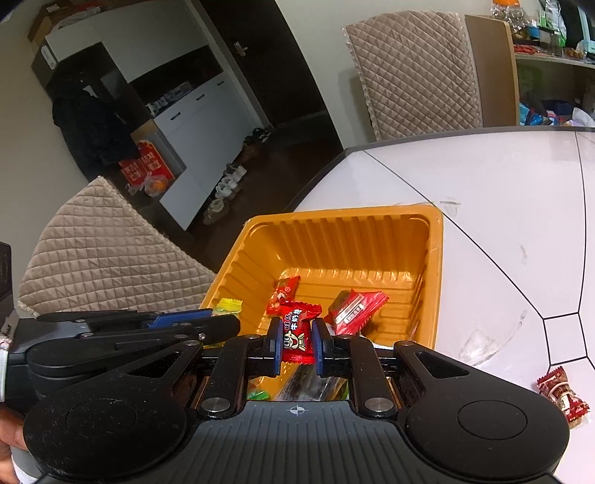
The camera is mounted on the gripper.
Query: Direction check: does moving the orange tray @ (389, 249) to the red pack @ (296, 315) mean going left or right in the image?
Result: Left.
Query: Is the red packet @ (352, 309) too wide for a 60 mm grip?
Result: No.
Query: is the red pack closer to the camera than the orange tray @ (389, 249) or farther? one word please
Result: Closer.
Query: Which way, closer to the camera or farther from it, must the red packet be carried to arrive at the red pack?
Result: Closer.
